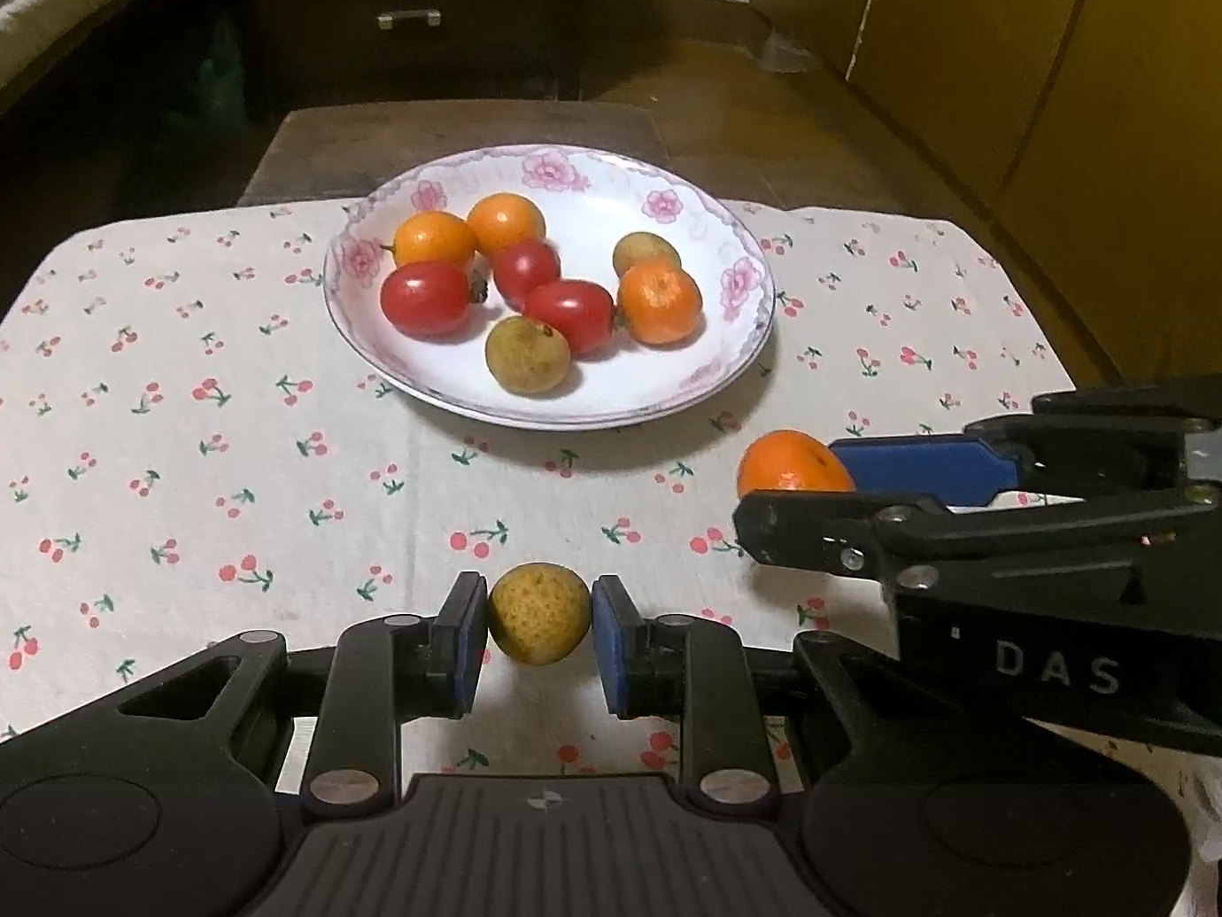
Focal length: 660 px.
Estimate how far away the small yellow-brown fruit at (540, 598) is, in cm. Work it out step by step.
True span ≈ 2.4 cm
Endpoints: (540, 563), (540, 665)
Span in pixels = 665 - 563 = 102 px
Distance from the camera = focal length × true span / span in pixels = 660 × 2.4 / 102 = 15.5 cm
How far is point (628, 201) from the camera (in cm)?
31.8
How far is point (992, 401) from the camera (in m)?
0.273
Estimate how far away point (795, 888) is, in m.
0.044
